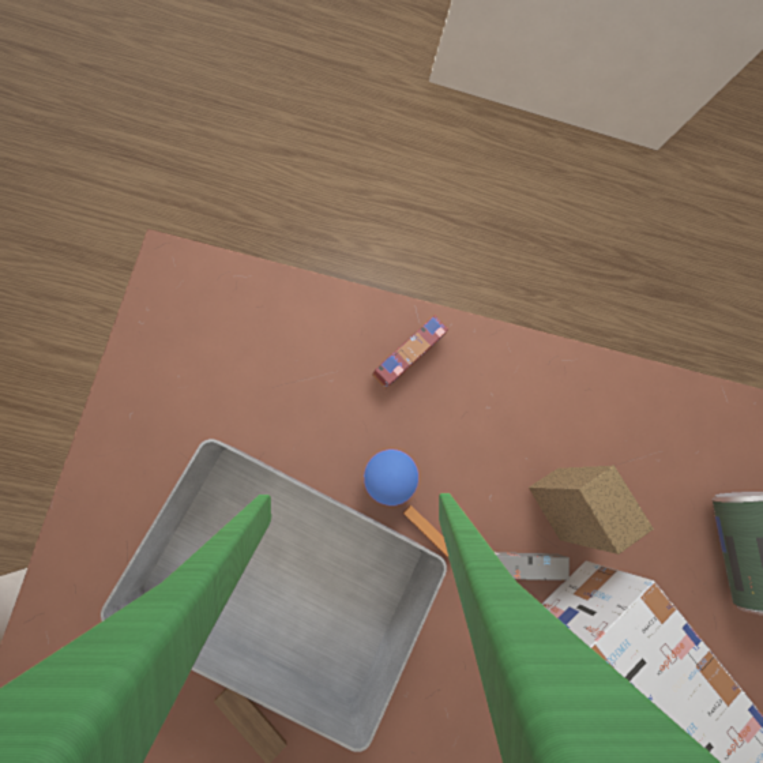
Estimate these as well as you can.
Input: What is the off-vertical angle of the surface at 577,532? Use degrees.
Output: Around 0 deg
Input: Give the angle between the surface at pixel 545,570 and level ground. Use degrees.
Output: Around 0 deg
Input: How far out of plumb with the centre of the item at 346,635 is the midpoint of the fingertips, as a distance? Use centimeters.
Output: Around 9.0 centimeters
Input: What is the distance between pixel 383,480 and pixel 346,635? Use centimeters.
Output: Around 16.7 centimeters
